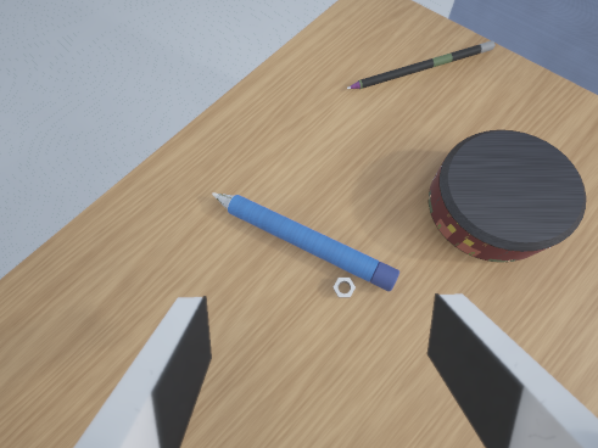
At what distance from the camera does the pen at (x=423, y=65) appear?
about 27.2 cm
What's the straight distance from the pen at (x=423, y=65) over to the surface at (x=168, y=15)?
about 150.8 cm
Is the can at (x=506, y=196) nearer than 30 cm to the camera or not? Yes or no?
yes
The marker at (x=311, y=241) and the nut at (x=347, y=281): distance?
about 3.6 cm
From this vantage point, how far off is the marker at (x=311, y=241)?
about 21.8 cm
Let me know the depth of the nut at (x=347, y=281).
about 21.4 cm
what is distance of the surface at (x=43, y=91) to the camera
about 130.4 cm
